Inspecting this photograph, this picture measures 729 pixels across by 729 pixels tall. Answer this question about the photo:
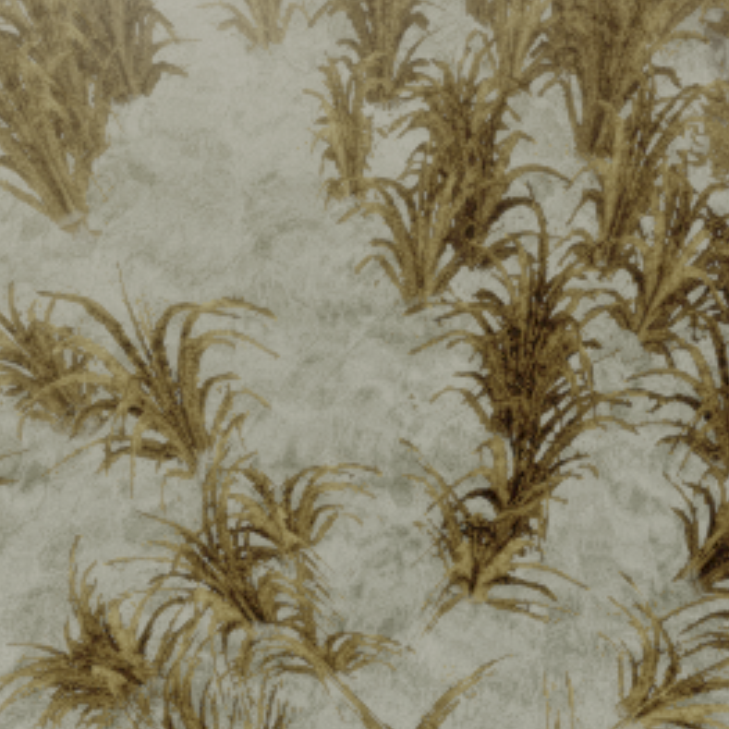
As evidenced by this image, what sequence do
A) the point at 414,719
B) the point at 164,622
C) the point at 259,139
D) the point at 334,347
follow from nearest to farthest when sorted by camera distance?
the point at 414,719 < the point at 164,622 < the point at 334,347 < the point at 259,139

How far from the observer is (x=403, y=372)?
5718 mm

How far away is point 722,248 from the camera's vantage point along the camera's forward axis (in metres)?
4.62

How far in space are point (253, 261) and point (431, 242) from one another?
1.52m

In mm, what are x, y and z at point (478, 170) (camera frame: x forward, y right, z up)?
(4733, 634, 1058)

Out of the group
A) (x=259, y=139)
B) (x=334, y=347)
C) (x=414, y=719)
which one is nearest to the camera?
(x=414, y=719)

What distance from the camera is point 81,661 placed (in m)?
3.88

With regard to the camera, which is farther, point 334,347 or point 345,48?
point 345,48

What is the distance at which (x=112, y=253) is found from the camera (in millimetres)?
6282

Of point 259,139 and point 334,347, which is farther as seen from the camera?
point 259,139

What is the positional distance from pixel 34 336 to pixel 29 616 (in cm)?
157

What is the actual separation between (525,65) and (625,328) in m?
2.72

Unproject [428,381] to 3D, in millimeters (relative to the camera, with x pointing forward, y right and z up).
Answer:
(5682, 434, -97)

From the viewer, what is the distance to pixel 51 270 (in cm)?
623

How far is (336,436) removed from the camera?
18.1 feet

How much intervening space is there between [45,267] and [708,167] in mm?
4799

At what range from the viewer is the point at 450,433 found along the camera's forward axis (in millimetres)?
5494

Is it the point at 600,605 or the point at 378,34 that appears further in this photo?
the point at 378,34

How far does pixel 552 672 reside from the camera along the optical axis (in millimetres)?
4779

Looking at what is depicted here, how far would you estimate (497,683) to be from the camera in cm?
477

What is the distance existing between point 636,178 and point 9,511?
4122mm

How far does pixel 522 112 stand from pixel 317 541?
3797 millimetres

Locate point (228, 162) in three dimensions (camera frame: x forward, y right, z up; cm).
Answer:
(665, -98, 151)
